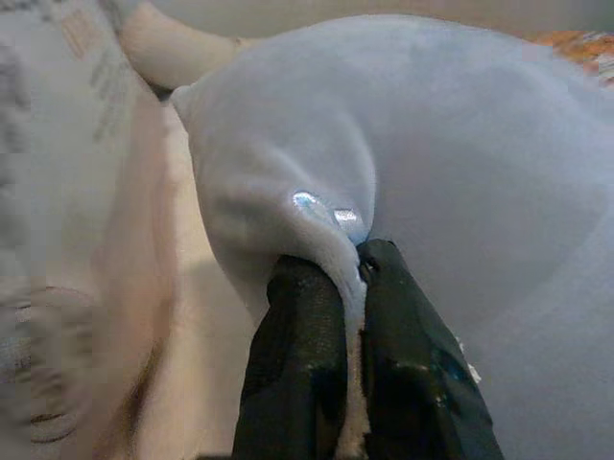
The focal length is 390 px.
How far into the scene is pixel (443, 336), counting from the camera? 65 millimeters.
Say the depth of pixel (277, 150). 104 millimeters.
Along the viewing direction, how far away is pixel (234, 216)? 100 millimeters.
What depth does the camera see pixel (255, 204) at? 91 millimeters.
Do you think pixel (367, 115) or pixel (135, 375) is closer to the camera? Pixel (367, 115).
